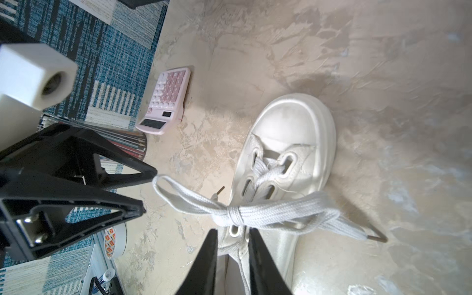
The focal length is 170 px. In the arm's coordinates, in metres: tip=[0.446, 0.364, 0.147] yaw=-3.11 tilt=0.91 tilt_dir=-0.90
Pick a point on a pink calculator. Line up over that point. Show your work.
Pink calculator: pixel (164, 113)
Where the gripper would land: (271, 223)
Error right in the image ≈ -0.251 m
Error up in the image ≈ 0.168 m
Image right, in the arm's axes = (cos(yaw), sin(yaw)) = (cos(-3.11), sin(-3.11)) = (-1.000, -0.032)
Image up, in the arm's axes = (-sin(yaw), cos(yaw)) = (0.032, -1.000)
Move = error right × image right + error up × image up = -0.251 × (-1.000, -0.032) + 0.168 × (0.032, -1.000) = (0.256, -0.160) m
New position = tip + move = (0.446, 0.364) + (0.256, -0.160) = (0.702, 0.204) m
Length of the move = √(0.256² + (-0.160)²) = 0.302 m
Lined up already (within 0.02 m)? 0.302 ≥ 0.02, so no
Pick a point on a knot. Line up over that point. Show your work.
Knot: pixel (235, 216)
Where the gripper would land: (271, 223)
Error right in the image ≈ -0.031 m
Error up in the image ≈ 0.003 m
Image right, in the arm's axes = (cos(yaw), sin(yaw)) = (cos(-3.11), sin(-3.11)) = (-1.000, -0.032)
Image up, in the arm's axes = (-sin(yaw), cos(yaw)) = (0.032, -1.000)
Move = error right × image right + error up × image up = -0.031 × (-1.000, -0.032) + 0.003 × (0.032, -1.000) = (0.031, -0.002) m
New position = tip + move = (0.446, 0.364) + (0.031, -0.002) = (0.477, 0.362) m
Length of the move = √(0.031² + (-0.002)²) = 0.031 m
Lined up already (within 0.02 m)? 0.031 ≥ 0.02, so no
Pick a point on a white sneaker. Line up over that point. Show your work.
White sneaker: pixel (279, 203)
Where the gripper would land: (271, 223)
Error right in the image ≈ 0.006 m
Error up in the image ≈ 0.015 m
Image right, in the arm's axes = (cos(yaw), sin(yaw)) = (cos(-3.11), sin(-3.11)) = (-1.000, -0.032)
Image up, in the arm's axes = (-sin(yaw), cos(yaw)) = (0.032, -1.000)
Move = error right × image right + error up × image up = 0.006 × (-1.000, -0.032) + 0.015 × (0.032, -1.000) = (-0.006, -0.015) m
New position = tip + move = (0.446, 0.364) + (-0.006, -0.015) = (0.440, 0.349) m
Length of the move = √((-0.006)² + (-0.015)²) = 0.016 m
Lined up already (within 0.02 m)? 0.016 < 0.02, so yes
